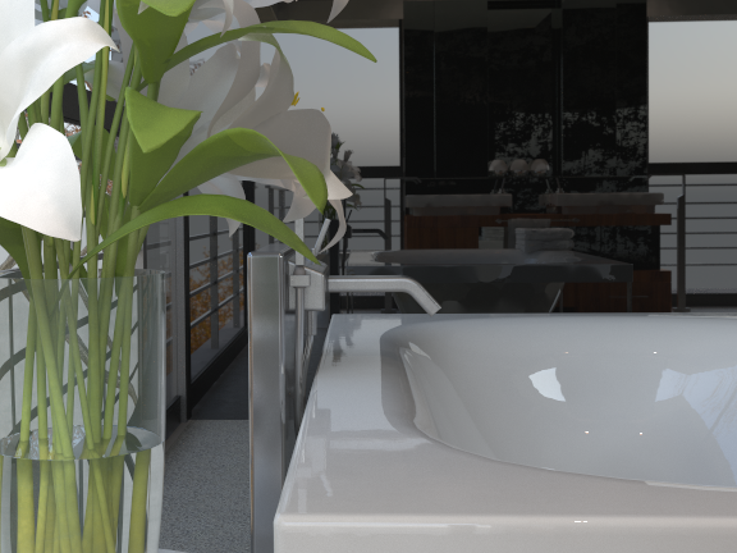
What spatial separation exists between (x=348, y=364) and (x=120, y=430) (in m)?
1.24

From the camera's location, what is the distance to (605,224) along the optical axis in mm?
4163

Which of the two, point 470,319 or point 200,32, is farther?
point 200,32

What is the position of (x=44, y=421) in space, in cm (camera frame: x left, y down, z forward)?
(24, 11, 81)

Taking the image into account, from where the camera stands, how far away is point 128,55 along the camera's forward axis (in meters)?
0.97

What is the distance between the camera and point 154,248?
5992 millimetres

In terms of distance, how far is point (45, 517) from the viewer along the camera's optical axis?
82 centimetres

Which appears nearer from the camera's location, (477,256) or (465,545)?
(465,545)

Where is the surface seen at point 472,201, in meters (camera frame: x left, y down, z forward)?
(-0.38, -0.27, 4.15)

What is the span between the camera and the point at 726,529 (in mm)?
1055

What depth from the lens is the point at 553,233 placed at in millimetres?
4163

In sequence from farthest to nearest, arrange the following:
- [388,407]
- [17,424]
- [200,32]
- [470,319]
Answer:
1. [200,32]
2. [470,319]
3. [388,407]
4. [17,424]

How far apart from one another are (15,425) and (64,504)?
0.22 feet

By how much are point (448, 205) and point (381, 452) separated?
2876 mm

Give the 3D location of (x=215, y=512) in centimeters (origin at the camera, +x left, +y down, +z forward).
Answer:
(40, 61, 293)

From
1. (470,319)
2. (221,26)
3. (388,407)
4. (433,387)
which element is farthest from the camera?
(470,319)

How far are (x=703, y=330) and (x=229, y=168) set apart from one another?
218 cm

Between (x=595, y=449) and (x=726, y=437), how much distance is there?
0.29 meters

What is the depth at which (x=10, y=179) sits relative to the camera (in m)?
0.67

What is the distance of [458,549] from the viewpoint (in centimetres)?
106

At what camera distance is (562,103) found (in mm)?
4133

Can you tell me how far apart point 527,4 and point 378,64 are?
578 millimetres

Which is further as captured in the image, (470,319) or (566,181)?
(566,181)
